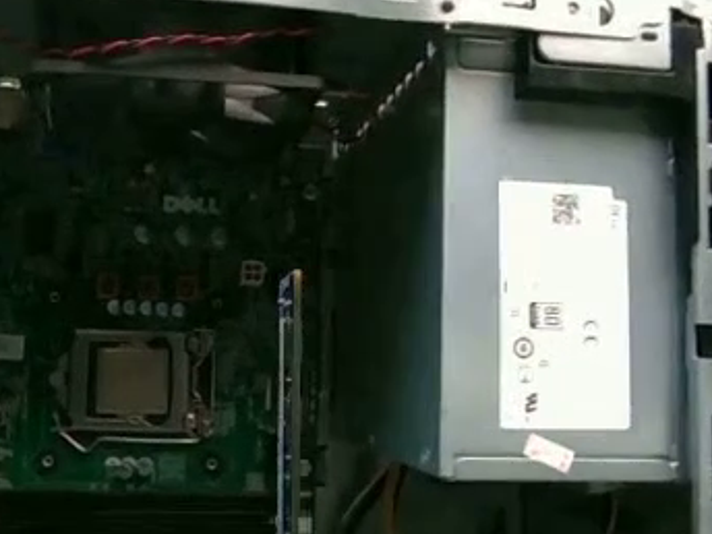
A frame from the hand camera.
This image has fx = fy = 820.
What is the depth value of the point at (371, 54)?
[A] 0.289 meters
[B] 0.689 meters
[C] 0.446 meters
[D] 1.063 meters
[A] 0.289 meters
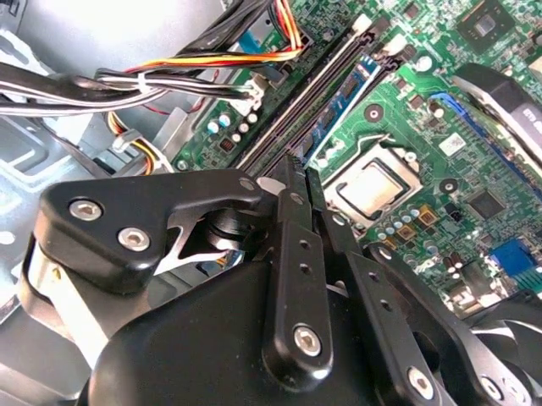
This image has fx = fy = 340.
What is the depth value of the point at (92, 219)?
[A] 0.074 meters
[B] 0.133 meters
[A] 0.074 meters
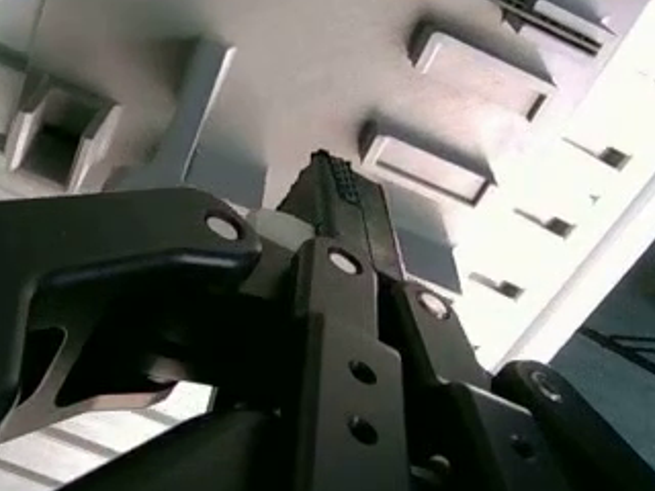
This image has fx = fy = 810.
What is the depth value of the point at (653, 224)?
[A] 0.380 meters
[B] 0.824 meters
[A] 0.380 meters
